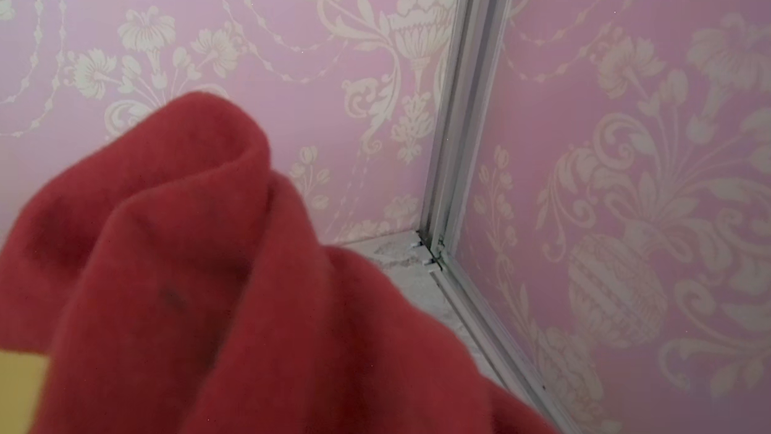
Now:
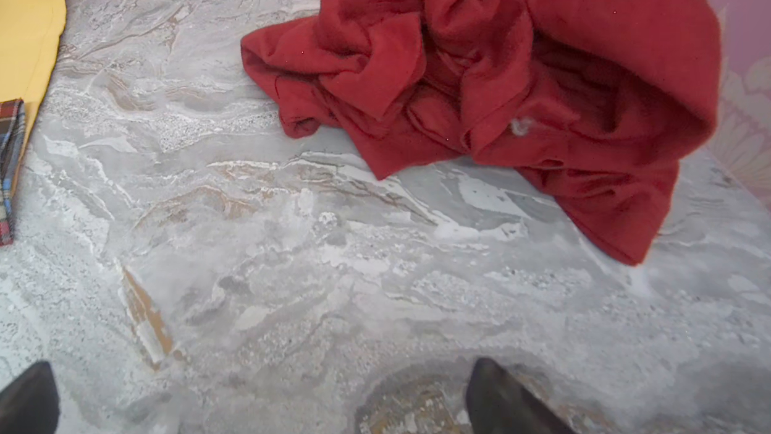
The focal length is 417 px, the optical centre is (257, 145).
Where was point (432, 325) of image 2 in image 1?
out of view
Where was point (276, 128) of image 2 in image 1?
out of view
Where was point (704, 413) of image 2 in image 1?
out of view
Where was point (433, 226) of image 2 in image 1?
out of view
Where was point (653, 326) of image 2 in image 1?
out of view
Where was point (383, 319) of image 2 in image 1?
out of view
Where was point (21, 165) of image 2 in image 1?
out of view
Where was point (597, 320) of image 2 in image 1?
out of view
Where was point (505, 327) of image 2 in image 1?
out of view
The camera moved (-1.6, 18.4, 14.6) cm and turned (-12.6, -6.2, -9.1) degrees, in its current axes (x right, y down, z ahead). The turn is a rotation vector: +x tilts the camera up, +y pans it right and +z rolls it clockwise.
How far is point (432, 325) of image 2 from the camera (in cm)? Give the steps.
In image 1: out of view, so can't triangulate
Estimated depth ≈ 18.5 cm
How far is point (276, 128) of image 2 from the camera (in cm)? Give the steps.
In image 1: out of view, so can't triangulate
Estimated depth ≈ 27.4 cm
